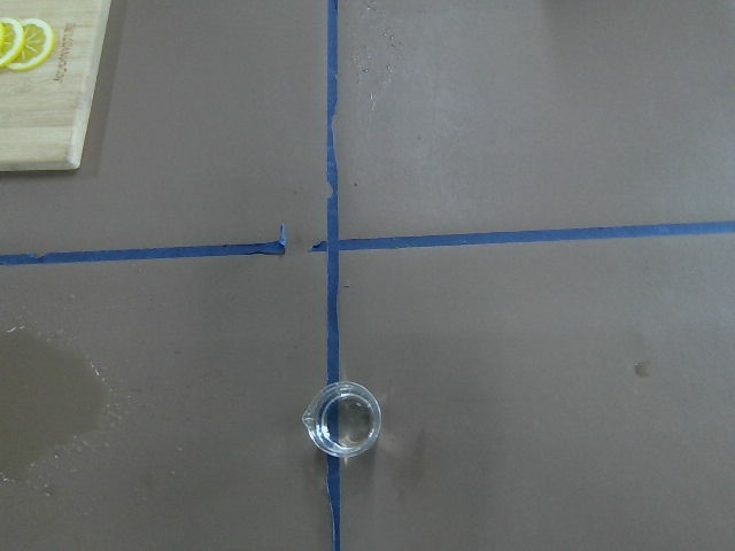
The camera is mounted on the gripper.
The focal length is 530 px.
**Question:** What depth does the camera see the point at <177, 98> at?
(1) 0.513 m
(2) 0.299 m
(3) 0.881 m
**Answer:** 1

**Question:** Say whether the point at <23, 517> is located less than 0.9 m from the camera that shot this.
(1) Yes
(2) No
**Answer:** 1

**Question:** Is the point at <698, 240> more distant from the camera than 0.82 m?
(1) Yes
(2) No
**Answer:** 2

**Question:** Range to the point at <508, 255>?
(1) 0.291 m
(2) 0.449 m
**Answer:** 2

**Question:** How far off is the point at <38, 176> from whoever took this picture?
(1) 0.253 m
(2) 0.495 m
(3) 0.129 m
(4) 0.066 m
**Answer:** 2

